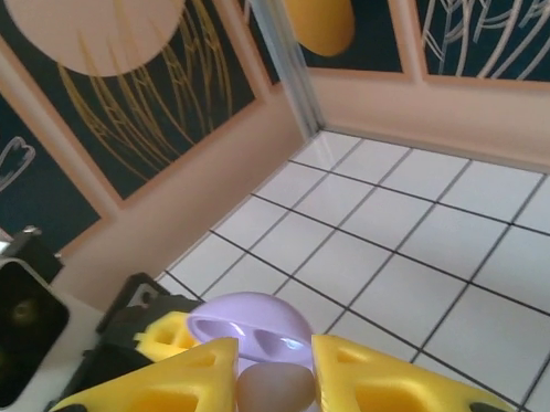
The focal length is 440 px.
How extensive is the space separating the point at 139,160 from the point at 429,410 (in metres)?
0.690

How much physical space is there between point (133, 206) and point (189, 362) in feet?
2.212

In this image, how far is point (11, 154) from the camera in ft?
1.915

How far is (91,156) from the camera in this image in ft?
2.140

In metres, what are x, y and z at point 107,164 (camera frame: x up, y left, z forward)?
(0.065, 0.260, 0.671)

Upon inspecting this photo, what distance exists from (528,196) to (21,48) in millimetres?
681

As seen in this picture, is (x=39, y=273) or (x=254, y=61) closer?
(x=39, y=273)

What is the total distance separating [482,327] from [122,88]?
576 mm

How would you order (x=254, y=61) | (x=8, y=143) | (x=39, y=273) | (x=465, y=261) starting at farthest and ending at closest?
1. (x=254, y=61)
2. (x=8, y=143)
3. (x=465, y=261)
4. (x=39, y=273)

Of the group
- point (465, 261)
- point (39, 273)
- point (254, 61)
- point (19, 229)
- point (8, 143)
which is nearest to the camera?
point (39, 273)

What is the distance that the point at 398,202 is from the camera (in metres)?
0.631

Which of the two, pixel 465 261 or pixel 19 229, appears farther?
pixel 19 229

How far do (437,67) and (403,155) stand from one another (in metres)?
0.145

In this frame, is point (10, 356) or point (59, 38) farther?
point (59, 38)

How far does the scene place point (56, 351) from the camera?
18.0 cm

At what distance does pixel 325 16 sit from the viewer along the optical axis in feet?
2.328

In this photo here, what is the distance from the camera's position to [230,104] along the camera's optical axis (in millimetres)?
785

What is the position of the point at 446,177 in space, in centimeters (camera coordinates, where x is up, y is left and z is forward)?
(4.2, -24.8, 63.3)

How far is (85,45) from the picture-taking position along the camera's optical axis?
607 mm

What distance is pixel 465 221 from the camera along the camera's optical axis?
560mm

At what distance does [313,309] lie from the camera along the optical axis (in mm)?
545

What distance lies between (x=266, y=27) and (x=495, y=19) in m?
0.391

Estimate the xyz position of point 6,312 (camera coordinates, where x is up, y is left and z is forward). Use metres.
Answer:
(-0.037, 0.094, 0.149)
